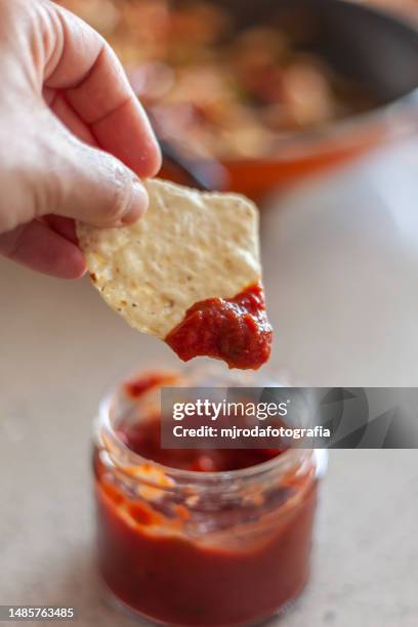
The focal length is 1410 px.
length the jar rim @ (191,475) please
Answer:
I'd say 6.1cm.
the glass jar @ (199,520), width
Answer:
Roughly 8.1cm.
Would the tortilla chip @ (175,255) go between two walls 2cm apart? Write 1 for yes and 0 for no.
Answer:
0
